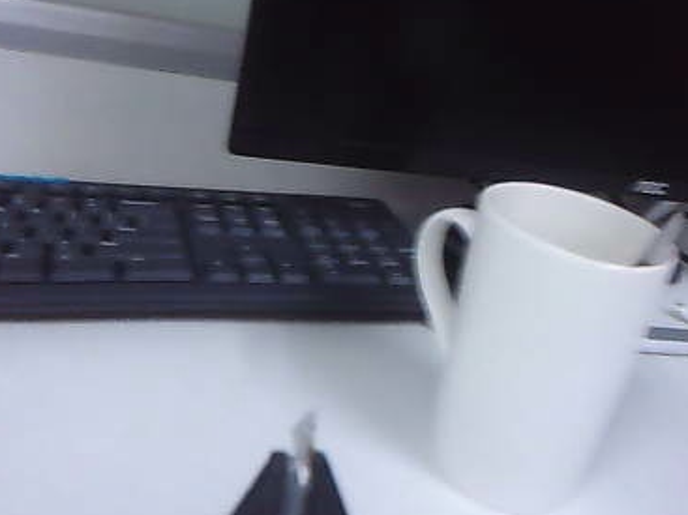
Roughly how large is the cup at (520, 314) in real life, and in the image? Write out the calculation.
Actual size ≈ 13.9 cm
Edges: (448, 484), (573, 191)
Size in pixels = √((573 − 448)² + (484 − 191)²) = 319 px
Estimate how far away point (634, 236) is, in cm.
37.3
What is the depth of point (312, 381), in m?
0.42
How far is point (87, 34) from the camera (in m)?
0.59
